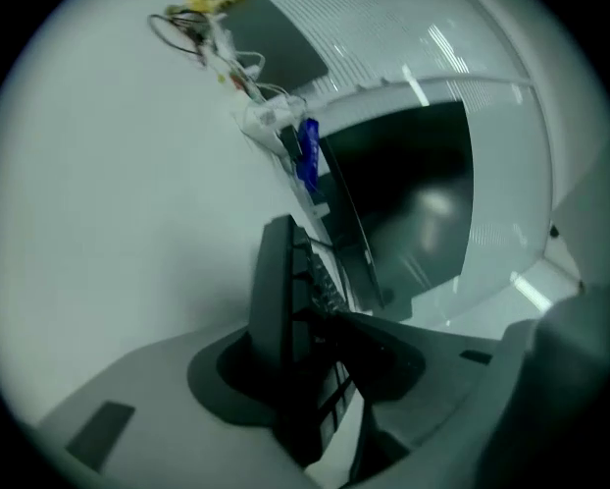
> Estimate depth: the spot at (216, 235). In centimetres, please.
Approximately 11 centimetres.
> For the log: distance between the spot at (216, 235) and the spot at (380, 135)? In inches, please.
Around 12 inches.
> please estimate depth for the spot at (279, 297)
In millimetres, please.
It's about 75 millimetres away.
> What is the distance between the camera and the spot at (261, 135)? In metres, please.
Close to 0.23 metres.
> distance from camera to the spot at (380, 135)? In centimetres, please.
22 centimetres from the camera.
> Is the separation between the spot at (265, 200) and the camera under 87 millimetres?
nope
